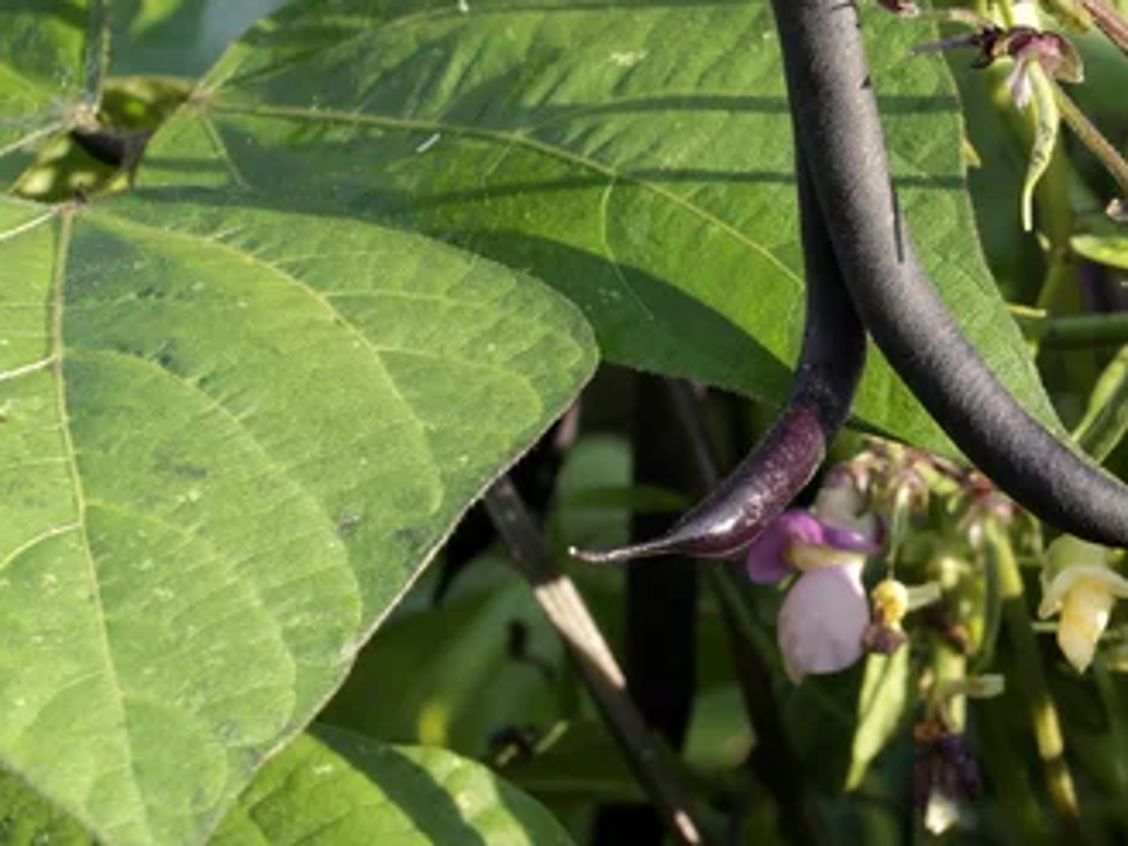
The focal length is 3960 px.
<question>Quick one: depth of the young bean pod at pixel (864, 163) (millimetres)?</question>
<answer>463</answer>
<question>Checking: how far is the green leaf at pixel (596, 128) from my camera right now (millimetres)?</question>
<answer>527</answer>
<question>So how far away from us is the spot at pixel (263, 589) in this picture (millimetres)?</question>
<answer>449</answer>
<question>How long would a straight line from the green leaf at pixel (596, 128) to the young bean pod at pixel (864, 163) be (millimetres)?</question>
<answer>74</answer>
